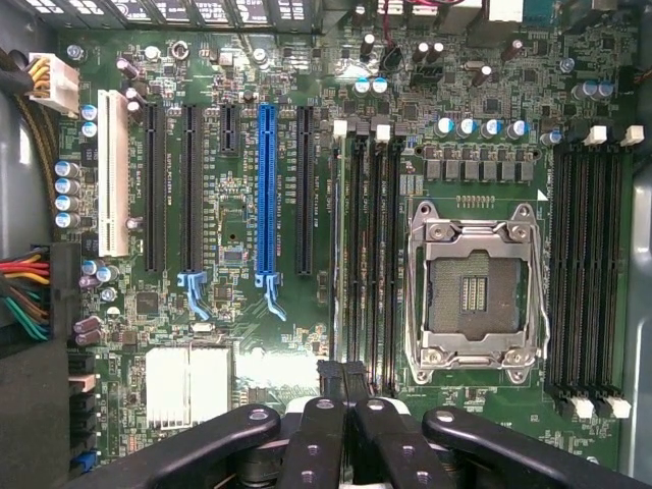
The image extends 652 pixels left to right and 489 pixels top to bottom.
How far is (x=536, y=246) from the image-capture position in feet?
0.732

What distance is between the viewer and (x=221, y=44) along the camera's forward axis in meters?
0.218

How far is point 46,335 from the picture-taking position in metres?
0.200

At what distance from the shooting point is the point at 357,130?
0.668ft

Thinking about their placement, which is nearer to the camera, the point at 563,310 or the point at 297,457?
the point at 297,457

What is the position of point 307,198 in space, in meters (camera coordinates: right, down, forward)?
(-0.010, -0.028, 0.221)

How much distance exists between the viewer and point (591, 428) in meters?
0.233

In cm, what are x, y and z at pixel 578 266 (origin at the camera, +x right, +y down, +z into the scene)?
(14.3, 1.0, 22.5)

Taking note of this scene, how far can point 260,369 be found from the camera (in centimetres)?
22.6

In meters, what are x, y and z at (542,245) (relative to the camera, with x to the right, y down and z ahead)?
(0.124, -0.002, 0.227)

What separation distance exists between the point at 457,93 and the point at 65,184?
0.219 metres

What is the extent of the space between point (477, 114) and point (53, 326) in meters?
0.250

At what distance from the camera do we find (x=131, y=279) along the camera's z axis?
223 mm

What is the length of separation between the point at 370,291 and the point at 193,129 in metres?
0.130

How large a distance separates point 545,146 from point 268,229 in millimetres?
162

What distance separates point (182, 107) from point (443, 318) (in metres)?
0.182

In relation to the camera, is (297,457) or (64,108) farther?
(64,108)

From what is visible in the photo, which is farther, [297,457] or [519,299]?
[519,299]

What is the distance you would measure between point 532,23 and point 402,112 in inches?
3.42

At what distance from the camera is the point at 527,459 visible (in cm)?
8.3

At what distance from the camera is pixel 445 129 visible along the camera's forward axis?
215mm
